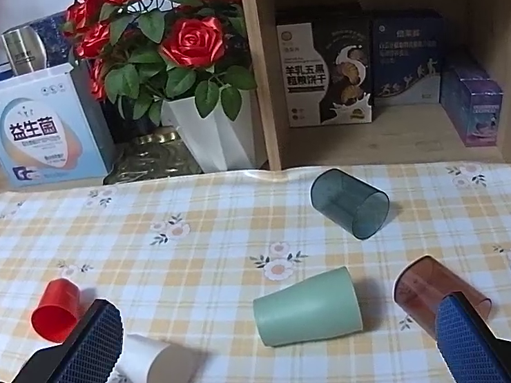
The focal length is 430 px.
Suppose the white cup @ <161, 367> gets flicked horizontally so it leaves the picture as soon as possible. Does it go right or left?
Left.

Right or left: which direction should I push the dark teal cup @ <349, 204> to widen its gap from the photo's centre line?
Right.

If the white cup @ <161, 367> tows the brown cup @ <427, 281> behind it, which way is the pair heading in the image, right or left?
Left.

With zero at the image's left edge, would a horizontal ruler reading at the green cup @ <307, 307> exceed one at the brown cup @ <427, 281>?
No.

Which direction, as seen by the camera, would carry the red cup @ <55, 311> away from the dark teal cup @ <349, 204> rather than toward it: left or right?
Left.

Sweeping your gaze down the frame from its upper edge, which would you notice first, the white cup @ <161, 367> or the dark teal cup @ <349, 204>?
The dark teal cup.

